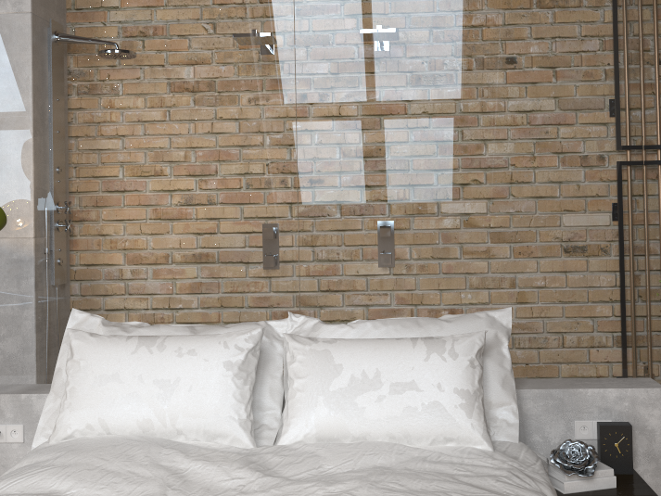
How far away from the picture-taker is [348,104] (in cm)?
337

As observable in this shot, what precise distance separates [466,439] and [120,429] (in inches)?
45.7

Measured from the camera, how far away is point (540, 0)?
10.8 ft

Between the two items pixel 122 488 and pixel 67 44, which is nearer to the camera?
pixel 122 488

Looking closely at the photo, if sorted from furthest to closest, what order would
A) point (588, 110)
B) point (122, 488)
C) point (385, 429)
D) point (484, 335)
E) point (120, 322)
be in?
1. point (120, 322)
2. point (588, 110)
3. point (484, 335)
4. point (385, 429)
5. point (122, 488)

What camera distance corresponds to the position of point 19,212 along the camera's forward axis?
351cm

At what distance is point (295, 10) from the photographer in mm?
3376

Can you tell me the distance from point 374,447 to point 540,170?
135 cm

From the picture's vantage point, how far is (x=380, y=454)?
262 cm

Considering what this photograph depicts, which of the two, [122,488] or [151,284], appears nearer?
[122,488]

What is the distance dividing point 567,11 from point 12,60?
2.33 meters

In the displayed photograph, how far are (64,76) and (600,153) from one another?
2248 millimetres

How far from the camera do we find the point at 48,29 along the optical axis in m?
3.48

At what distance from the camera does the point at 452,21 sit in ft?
10.9

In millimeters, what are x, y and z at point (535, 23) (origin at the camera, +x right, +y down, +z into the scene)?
(836, -915, 3284)

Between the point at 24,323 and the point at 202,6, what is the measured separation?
152 centimetres

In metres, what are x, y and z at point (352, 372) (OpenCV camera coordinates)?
(0.08, 0.42, 2.82)

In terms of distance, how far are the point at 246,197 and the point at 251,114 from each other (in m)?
0.34

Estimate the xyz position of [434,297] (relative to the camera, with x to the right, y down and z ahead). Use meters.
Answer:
(0.42, 0.20, 3.36)

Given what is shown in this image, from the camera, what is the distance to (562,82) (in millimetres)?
3281

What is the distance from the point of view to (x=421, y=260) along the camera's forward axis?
336 cm

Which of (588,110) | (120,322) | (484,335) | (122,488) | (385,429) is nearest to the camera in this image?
(122,488)
